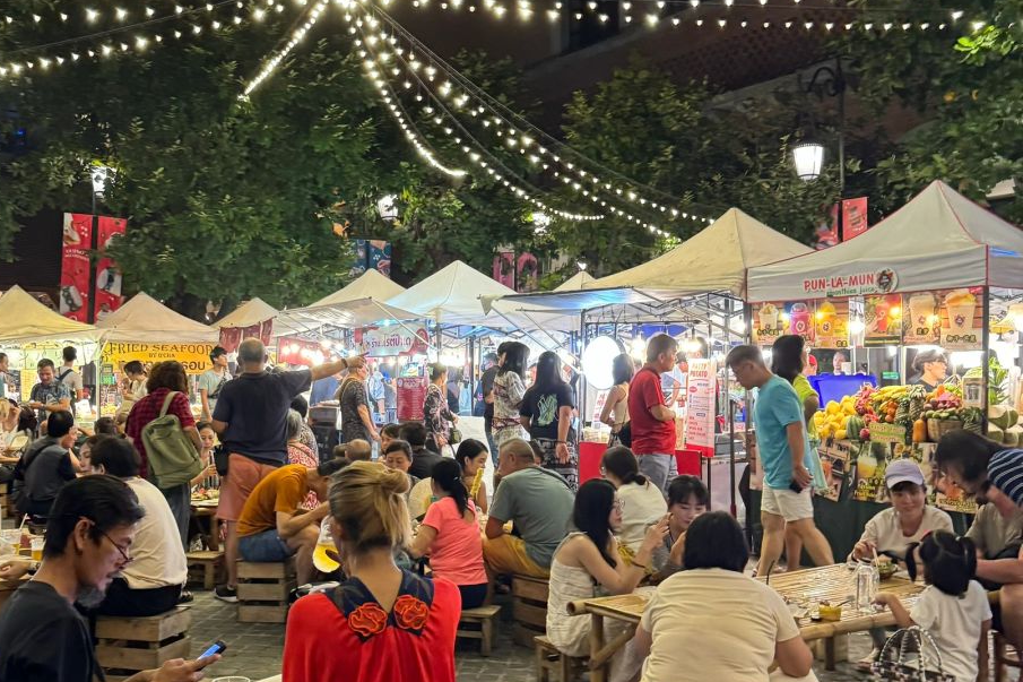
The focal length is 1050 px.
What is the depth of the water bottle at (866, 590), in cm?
532.0
